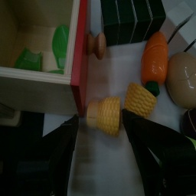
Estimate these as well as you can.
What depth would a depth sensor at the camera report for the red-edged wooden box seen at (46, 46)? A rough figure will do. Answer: 18 cm
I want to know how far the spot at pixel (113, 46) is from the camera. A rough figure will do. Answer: 19 cm
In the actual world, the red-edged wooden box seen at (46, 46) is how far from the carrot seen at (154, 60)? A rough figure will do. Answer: 16 cm
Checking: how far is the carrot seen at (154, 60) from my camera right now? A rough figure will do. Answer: 15 cm
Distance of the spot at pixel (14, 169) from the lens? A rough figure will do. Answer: 15 cm
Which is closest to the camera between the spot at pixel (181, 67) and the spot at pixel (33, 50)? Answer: the spot at pixel (181, 67)
